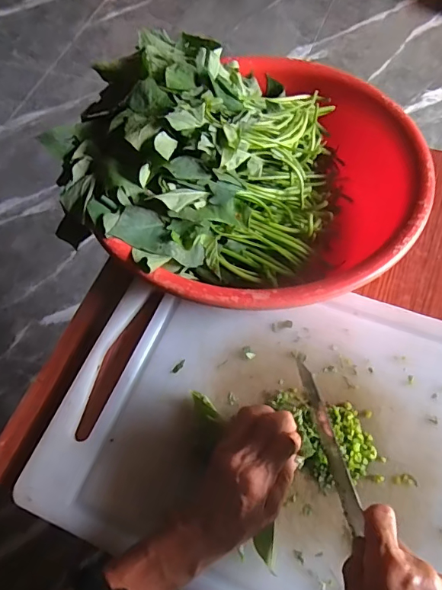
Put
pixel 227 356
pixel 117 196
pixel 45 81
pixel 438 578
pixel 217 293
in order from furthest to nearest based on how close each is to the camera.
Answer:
1. pixel 45 81
2. pixel 227 356
3. pixel 117 196
4. pixel 217 293
5. pixel 438 578

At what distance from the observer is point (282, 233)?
0.451m

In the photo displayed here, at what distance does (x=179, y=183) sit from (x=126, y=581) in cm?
34.1

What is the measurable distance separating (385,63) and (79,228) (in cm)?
120.9

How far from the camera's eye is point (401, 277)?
0.522 metres

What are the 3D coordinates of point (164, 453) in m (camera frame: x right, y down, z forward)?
(-0.055, 0.156, 0.442)

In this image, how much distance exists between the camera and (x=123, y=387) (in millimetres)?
471

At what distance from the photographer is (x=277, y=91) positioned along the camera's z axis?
55.9cm

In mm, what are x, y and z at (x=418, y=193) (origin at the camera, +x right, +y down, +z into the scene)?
(187, -96, 426)

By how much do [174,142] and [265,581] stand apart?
0.397 metres

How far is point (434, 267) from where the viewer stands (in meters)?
0.523

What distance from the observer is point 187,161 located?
0.433 m

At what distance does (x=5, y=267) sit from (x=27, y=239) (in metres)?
0.081

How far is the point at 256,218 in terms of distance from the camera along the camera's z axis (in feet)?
1.485

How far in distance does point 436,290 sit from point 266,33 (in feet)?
3.934

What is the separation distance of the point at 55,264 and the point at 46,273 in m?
0.027

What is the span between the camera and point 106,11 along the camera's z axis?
4.728ft

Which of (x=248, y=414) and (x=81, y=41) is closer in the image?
(x=248, y=414)

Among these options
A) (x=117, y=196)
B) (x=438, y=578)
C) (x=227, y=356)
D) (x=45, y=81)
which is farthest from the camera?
(x=45, y=81)

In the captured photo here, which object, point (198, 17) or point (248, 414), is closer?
point (248, 414)

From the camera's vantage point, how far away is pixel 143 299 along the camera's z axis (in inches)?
20.48

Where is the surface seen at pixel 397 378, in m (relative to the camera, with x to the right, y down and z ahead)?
(0.179, 0.085, 0.457)

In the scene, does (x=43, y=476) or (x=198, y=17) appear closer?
(x=43, y=476)
